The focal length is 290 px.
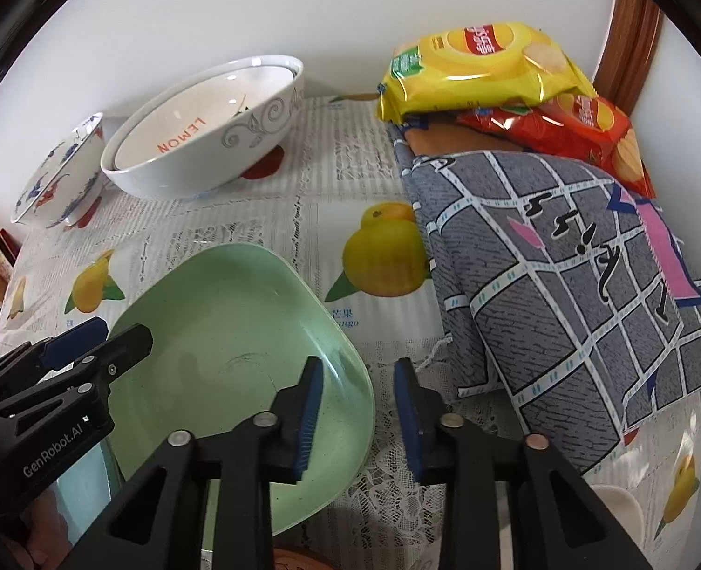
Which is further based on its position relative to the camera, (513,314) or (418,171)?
(418,171)

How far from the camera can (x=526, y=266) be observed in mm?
102

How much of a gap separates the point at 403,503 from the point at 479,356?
0.080m

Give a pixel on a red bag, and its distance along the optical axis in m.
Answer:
(577, 128), 0.161 m

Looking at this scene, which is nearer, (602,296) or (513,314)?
(513,314)

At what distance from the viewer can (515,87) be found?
15.2 centimetres

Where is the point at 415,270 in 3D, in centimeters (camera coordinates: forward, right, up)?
(16.5, 3.8, 0.9)

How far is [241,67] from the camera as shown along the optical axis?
226 mm

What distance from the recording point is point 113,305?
0.166m

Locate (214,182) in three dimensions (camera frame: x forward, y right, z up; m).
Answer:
(0.184, -0.100, 0.075)

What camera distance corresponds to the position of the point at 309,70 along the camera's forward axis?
0.876 ft

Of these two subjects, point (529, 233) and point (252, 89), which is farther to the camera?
point (252, 89)

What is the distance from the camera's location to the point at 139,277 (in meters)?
0.174

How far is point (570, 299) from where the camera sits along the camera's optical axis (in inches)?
4.41

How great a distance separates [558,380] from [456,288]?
0.065m

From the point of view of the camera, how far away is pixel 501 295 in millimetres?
102

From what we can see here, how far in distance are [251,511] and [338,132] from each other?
272 millimetres

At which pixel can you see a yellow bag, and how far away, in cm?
[484, 63], 15.6 cm

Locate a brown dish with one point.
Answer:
[302, 567]

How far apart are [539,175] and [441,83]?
0.106 m

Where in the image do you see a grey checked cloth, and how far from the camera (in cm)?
[563,291], 10.9 cm
